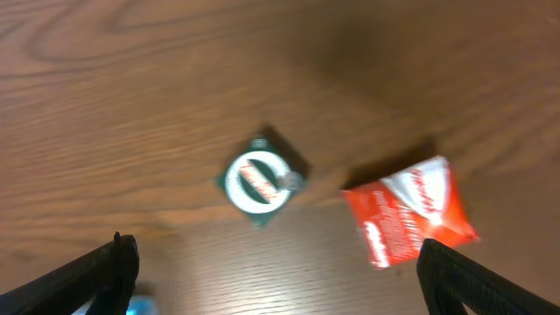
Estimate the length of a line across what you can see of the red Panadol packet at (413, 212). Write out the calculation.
True size ≈ 8.2 cm
Edges: (363, 232), (459, 196)
Size in pixels = sqrt((459 - 363)^2 + (232 - 196)^2) = 103 px
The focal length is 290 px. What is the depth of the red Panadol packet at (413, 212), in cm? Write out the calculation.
Distance = focal length * true size / size in pixels = 290 * 8.2 / 103 = 23.1 cm
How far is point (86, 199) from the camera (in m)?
0.315
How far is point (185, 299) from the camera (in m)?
0.289
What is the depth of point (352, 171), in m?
0.272
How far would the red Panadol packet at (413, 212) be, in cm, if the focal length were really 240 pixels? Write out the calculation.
Distance = focal length * true size / size in pixels = 240 * 8.2 / 103 = 19.1 cm
